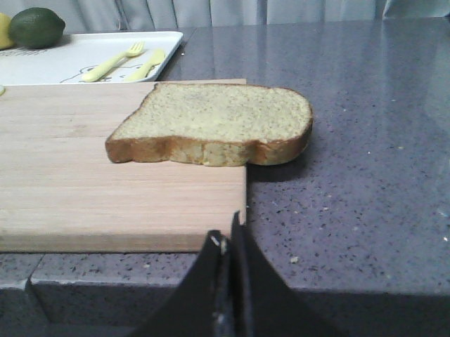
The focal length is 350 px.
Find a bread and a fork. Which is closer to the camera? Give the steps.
Bread: at (207, 124), depth ≈ 25.8 cm
Fork: at (94, 74), depth ≈ 44.0 cm
Compare the depths: 25.8 < 44.0
Closer to the camera: bread
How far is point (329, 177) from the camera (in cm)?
24.8
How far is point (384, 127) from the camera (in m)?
0.31
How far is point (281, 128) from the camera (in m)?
0.25
